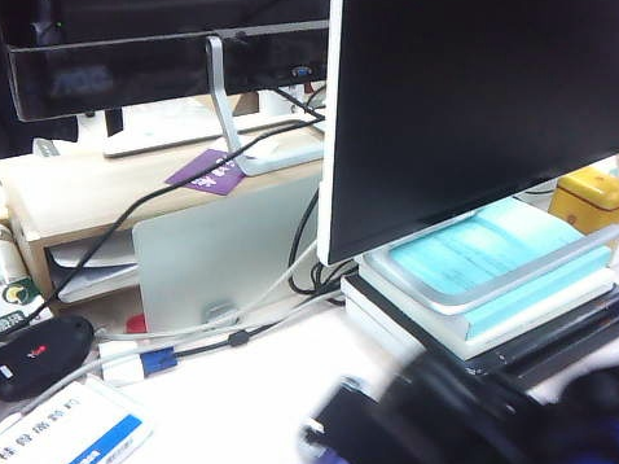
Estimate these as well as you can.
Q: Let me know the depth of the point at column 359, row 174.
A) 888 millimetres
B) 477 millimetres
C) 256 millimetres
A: B) 477 millimetres
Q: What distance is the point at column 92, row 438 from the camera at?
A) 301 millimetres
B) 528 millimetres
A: B) 528 millimetres
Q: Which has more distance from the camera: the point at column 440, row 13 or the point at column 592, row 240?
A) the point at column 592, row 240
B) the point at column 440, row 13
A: A) the point at column 592, row 240
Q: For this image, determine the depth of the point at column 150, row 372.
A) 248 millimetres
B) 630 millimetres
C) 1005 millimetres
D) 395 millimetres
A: B) 630 millimetres
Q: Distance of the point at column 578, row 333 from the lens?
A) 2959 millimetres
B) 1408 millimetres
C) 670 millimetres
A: C) 670 millimetres
